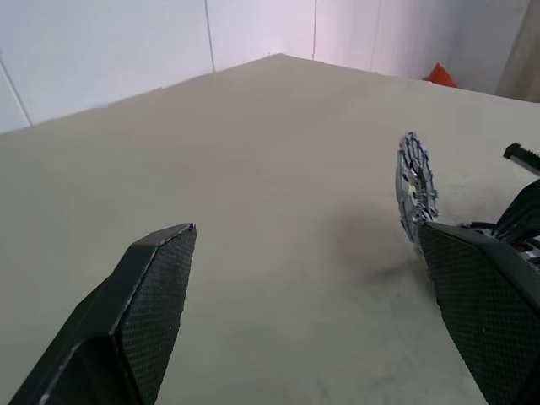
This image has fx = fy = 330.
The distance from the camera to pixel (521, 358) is 6.2 centimeters.
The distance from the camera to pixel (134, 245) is 7.6 centimeters.
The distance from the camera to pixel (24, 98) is 48.5 centimeters.
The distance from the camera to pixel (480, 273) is 7.2 centimeters.
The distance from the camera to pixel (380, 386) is 18.3 centimeters.
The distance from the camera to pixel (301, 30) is 87.0 centimeters.
